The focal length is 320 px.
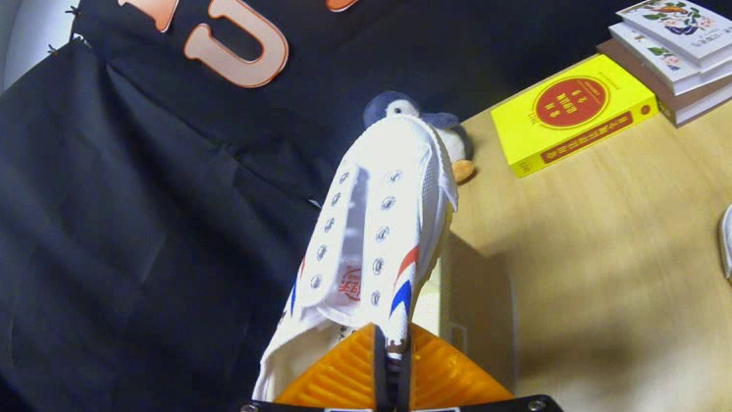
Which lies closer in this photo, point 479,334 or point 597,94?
point 479,334

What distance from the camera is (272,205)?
108.7cm

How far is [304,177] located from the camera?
1.087m

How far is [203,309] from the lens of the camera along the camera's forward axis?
869 millimetres

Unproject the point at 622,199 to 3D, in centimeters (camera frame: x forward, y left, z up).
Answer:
(31.3, -32.2, 0.5)

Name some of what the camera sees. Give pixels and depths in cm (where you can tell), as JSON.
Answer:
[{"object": "small plush penguin", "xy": [440, 129]}, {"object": "yellow book", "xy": [572, 113], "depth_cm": 40.9}, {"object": "pale upright panel", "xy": [459, 304], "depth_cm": 25.7}, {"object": "white canvas sneaker", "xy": [377, 237]}, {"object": "wooden worktop", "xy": [617, 277], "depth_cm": 26.9}]

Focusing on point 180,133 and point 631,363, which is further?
point 180,133

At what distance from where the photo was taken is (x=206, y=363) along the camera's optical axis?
80.1 centimetres

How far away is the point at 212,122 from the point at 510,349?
1.067m

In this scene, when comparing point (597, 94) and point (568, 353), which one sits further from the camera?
point (597, 94)

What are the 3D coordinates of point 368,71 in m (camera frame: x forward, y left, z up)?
(0.721, -0.001, 0.376)

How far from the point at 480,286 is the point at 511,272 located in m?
0.112

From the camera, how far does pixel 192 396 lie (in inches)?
28.22

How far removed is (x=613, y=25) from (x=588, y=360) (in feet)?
2.132

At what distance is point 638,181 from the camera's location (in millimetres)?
305

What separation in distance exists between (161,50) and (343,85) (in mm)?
643

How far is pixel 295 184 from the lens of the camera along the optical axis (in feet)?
3.610

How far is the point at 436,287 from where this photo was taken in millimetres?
250
